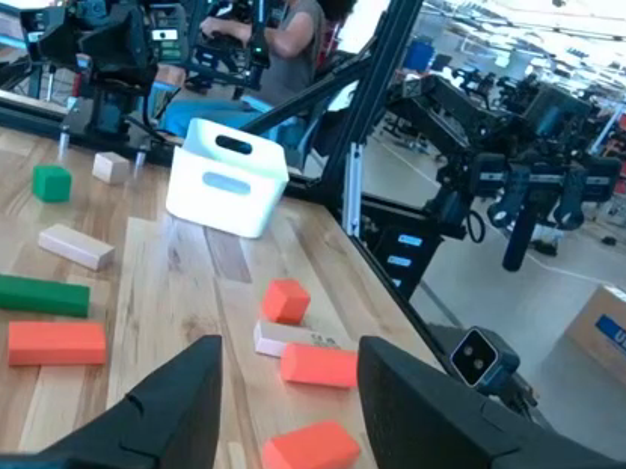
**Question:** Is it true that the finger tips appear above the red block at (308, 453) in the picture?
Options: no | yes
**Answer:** yes

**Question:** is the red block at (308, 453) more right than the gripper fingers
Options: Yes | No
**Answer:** Yes

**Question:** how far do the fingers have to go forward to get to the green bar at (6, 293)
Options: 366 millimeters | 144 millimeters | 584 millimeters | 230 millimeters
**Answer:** 230 millimeters

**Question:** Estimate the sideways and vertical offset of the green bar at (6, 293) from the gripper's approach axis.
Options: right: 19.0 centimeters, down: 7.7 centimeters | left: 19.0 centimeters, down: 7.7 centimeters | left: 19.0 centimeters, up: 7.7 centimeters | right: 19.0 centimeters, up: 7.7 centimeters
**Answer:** left: 19.0 centimeters, down: 7.7 centimeters

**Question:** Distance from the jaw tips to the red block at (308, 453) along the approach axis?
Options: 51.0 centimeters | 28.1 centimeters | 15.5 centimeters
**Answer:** 15.5 centimeters

